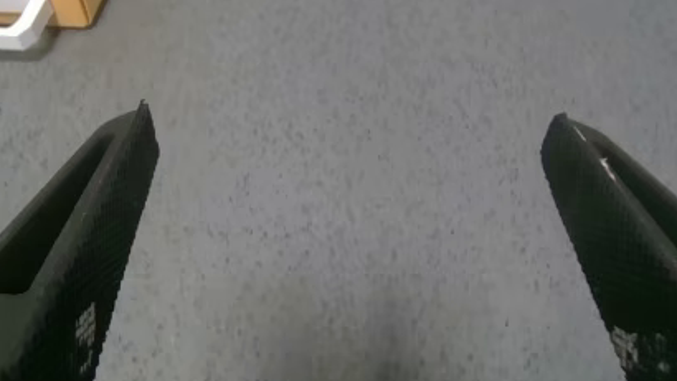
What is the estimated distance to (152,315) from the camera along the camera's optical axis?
1.147 ft

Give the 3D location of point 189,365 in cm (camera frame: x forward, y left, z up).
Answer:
(33.3, 9.3, -10.8)

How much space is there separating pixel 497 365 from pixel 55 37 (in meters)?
0.48

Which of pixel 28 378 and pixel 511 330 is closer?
pixel 28 378

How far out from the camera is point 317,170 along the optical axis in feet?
1.38

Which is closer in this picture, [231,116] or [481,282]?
[481,282]

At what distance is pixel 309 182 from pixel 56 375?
0.34 metres

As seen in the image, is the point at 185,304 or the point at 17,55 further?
the point at 17,55

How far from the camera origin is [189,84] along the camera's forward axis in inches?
18.50

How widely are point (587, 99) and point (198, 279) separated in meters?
0.36

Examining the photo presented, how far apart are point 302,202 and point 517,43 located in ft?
0.91

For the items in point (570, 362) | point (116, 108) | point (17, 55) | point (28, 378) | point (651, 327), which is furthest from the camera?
point (17, 55)

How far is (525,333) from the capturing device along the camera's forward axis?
1.167ft

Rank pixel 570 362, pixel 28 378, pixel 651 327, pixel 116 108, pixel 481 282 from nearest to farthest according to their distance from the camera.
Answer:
pixel 28 378
pixel 651 327
pixel 570 362
pixel 481 282
pixel 116 108

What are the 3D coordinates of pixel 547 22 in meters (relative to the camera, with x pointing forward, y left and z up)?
(0.543, -0.211, 0.171)

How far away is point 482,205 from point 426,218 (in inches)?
1.78

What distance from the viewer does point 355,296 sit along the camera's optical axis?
364 mm

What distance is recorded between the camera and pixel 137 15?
20.53 inches

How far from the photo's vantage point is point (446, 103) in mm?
472

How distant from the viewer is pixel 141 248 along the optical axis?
0.38 m

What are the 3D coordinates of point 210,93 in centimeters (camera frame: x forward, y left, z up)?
(46.6, 11.4, 8.6)

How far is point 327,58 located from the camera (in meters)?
0.50

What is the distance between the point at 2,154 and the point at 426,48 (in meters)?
0.38
